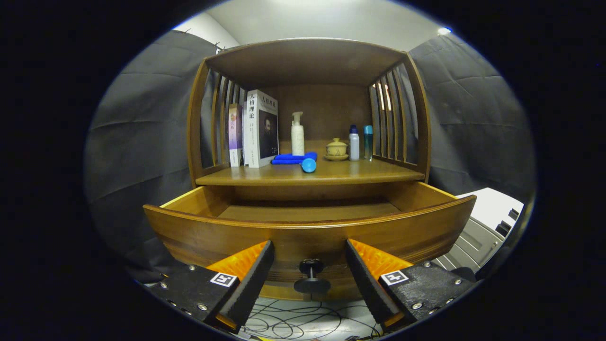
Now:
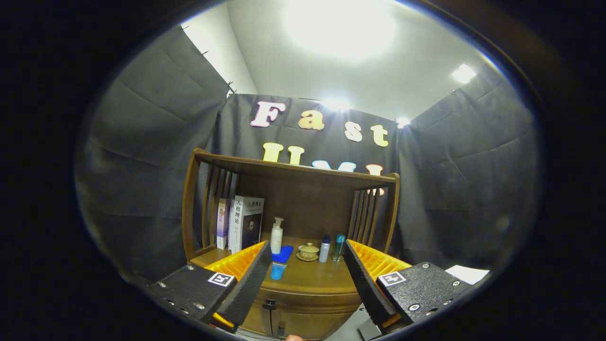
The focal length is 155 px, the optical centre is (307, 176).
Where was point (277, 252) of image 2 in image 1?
[301, 154]
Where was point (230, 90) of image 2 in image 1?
[218, 48]
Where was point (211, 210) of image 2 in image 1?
[221, 117]
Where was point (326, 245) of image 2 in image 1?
[355, 136]
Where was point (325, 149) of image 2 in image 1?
hidden
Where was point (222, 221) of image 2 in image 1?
[234, 129]
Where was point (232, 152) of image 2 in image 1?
hidden
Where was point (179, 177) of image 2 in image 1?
[182, 124]
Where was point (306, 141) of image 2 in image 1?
hidden
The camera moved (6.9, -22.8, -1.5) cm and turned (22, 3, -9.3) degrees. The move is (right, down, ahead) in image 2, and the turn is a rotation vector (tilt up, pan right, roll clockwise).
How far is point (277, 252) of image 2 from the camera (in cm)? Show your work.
Match in image 1: (301, 154)
Lens distortion: too large to triangulate
Depth by eye ≈ 52.5 cm
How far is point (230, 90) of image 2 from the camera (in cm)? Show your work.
Match in image 1: (218, 48)
Lens distortion: too large to triangulate
Depth by eye ≈ 129.2 cm
